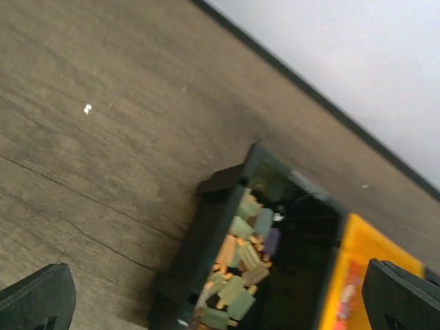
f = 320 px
Question: How far forward is the black bin at (199, 237), measured from the fingertips along where the gripper points?
A. 137 millimeters
B. 294 millimeters
C. 64 millimeters
D. 627 millimeters
Answer: A. 137 millimeters

Question: For alignment with the black bin at (199, 237), would you move the gripper left or right?
A. left
B. right
Answer: A. left

